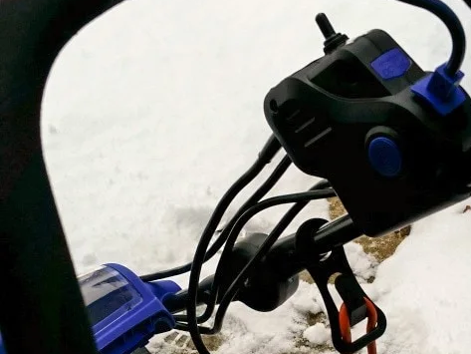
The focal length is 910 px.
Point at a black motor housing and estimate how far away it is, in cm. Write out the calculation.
Position in the image: (371, 132)
Edge pixels: (298, 72), (457, 199)
Size in pixels = √((457 − 298)² + (199 − 72)²) = 203 px
Real size ≈ 18.5 cm
Distance from the camera = focal length × real size / size in pixels = 910 × 18.5 / 203 = 82.9 cm
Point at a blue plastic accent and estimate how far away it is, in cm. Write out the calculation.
Position in the image: (441, 90)
Edge pixels: (411, 85), (466, 98)
Size in pixels = √((466 − 411)² + (98 − 85)²) = 57 px
Real size ≈ 4.9 cm
Distance from the camera = focal length × real size / size in pixels = 910 × 4.9 / 57 = 78.2 cm
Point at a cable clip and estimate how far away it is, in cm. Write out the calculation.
Position in the image: (342, 287)
Edge pixels: (305, 222), (365, 345)
Size in pixels = √((365 − 305)² + (345 − 222)²) = 137 px
Real size ≈ 14.8 cm
Distance from the camera = focal length × real size / size in pixels = 910 × 14.8 / 137 = 98.3 cm
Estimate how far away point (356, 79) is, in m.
0.83
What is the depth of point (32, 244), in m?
0.65
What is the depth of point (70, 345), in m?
0.67
